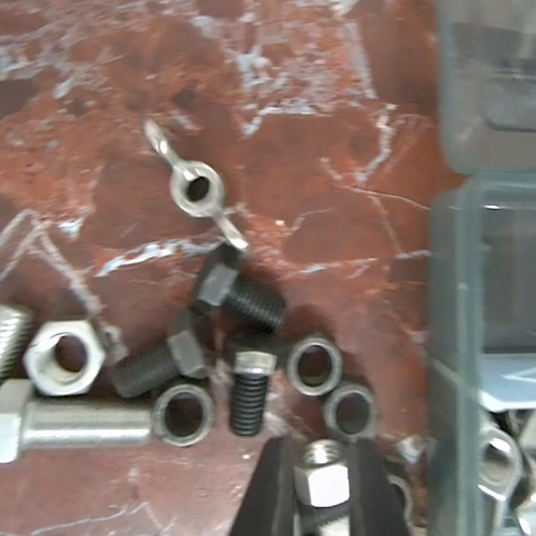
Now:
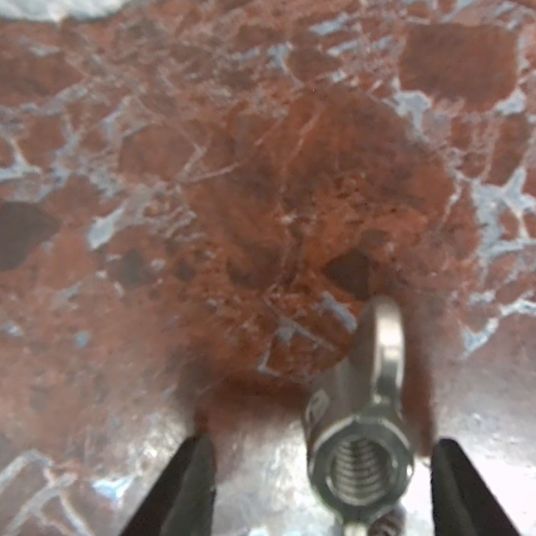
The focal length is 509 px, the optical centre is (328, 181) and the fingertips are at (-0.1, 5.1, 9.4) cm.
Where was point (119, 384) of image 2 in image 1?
[72, 167]
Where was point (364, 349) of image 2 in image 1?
[195, 139]
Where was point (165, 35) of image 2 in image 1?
[88, 0]
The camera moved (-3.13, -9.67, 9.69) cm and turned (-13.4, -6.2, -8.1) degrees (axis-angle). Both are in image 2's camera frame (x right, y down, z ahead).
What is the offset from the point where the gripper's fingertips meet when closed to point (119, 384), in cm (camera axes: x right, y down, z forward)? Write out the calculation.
In image 1: (72, 167)
Lens distortion: small
Corrected for the turn = (72, 167) rotated by (13.4, 6.2, 8.1) degrees = (142, 16)
Parallax in y = 16 - 384 = -368 px
Pixels from centre = 16 - 181 = -165 px
Depth = (focal length × move down - pixels from centre × move ahead) / parallax = (509 × (-9.67) - (-165) × 9.69) / (-368) = (-4922.03 - (-1598.85)) / (-368) = -3323.18 / (-368) = 9.0 cm
Right of the camera ≈ -3.7 cm
Down from the camera ≈ 3.4 cm
From the fingertips = (right, down, depth) - fingertips = (-3.7, 3.4, 9.0) - (-0.1, 5.1, 9.4) = (-3.6, -1.7, -0.4) cm
Between the fingers? maybe
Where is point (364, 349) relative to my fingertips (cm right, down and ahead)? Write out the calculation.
In image 1: (195, 139)
Lens distortion: small
Corrected for the turn = (195, 139) rotated by (13.4, 6.2, 8.1) degrees = (263, 2)
Parallax in y = 2 - 349 = -347 px
Pixels from centre = 2 - 181 = -179 px
Depth = (focal length × move down - pixels from centre × move ahead) / parallax = (509 × (-9.67) - (-179) × 9.69) / (-347) = (-4922.03 - (-1734.51)) / (-347) = -3187.52 / (-347) = 9.2 cm
Right of the camera ≈ 0.7 cm
Down from the camera ≈ 2.8 cm
From the fingertips = (right, down, depth) - fingertips = (0.7, 2.8, 9.2) - (-0.1, 5.1, 9.4) = (0.8, -2.3, -0.2) cm
Between the fingers? no
